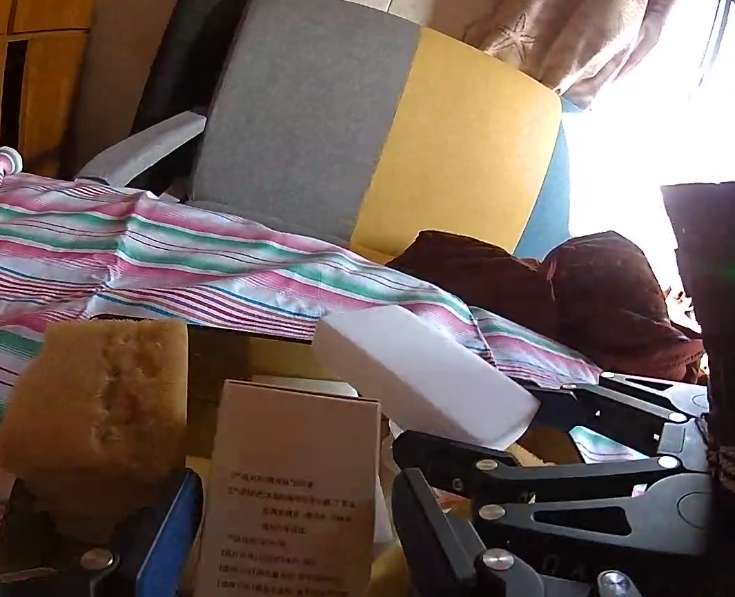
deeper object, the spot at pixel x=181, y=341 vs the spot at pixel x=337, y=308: the spot at pixel x=337, y=308
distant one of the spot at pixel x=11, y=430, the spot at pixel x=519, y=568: the spot at pixel x=11, y=430
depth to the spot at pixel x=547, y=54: 37.4 inches
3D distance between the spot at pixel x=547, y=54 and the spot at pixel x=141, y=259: 45.0 inches
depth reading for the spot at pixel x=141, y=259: 11.9 inches
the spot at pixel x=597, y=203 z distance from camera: 39.3 inches
